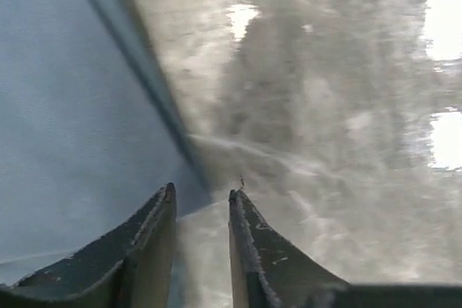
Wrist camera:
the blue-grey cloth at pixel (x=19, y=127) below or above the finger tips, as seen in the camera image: Above.
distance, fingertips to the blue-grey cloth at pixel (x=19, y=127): 8.2 cm.
